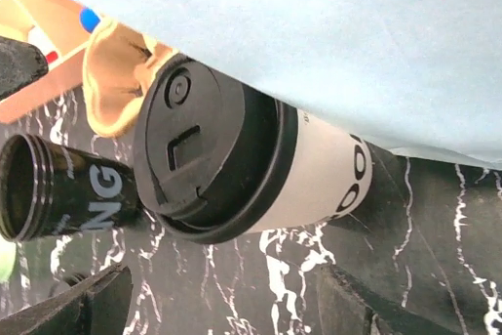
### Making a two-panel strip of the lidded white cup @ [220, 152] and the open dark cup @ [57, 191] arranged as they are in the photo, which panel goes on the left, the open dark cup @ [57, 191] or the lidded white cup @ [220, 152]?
the open dark cup

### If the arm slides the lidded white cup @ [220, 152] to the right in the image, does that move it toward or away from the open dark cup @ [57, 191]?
away from

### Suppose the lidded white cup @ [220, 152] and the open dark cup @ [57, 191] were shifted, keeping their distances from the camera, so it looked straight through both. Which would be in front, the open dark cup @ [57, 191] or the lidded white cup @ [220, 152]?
the lidded white cup

